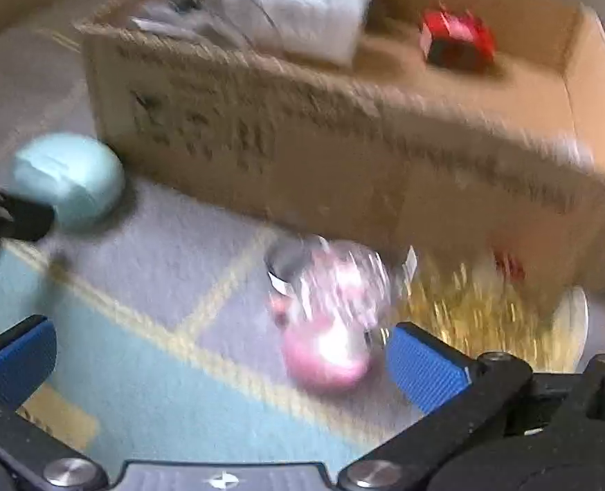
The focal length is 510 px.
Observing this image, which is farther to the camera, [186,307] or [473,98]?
[473,98]

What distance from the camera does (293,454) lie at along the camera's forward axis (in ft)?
0.55

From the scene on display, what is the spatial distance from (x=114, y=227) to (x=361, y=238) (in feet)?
0.36

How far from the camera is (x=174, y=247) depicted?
0.22 meters

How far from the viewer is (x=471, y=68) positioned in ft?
1.07

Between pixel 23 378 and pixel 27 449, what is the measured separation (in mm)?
49

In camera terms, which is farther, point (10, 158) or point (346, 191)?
point (10, 158)

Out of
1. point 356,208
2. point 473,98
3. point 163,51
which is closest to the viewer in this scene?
point 163,51

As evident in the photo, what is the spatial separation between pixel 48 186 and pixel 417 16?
30.5cm

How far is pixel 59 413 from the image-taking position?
162 millimetres

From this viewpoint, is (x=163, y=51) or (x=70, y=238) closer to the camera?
(x=163, y=51)

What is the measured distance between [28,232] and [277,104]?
0.352 ft

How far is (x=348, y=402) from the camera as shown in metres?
0.18

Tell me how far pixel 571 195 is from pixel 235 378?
13.7 centimetres

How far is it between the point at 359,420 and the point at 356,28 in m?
0.21

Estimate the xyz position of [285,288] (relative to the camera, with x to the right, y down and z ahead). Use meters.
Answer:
(-0.007, 0.017, 0.206)

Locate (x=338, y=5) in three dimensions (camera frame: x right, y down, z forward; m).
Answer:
(0.024, -0.133, 0.267)

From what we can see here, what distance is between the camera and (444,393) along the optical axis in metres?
0.11

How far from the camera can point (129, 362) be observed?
18.0 cm

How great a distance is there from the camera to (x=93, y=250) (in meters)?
0.21

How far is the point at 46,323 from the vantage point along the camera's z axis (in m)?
0.11

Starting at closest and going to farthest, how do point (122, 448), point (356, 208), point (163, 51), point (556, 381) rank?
point (556, 381)
point (122, 448)
point (163, 51)
point (356, 208)

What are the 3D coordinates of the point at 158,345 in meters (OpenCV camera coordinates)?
(-0.053, 0.038, 0.187)
